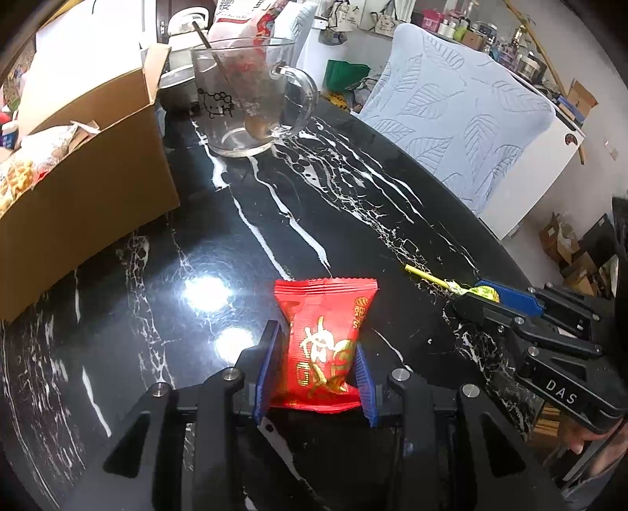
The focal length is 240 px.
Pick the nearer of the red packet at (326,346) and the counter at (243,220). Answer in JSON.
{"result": "red packet"}
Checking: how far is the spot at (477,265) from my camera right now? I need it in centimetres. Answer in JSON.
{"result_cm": 17.6}
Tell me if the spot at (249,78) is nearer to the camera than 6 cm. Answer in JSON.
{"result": false}
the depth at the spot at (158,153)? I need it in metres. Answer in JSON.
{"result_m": 0.120}
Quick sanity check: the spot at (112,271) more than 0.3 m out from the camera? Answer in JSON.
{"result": false}
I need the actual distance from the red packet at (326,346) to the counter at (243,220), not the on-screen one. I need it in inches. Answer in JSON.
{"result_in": 4.3}
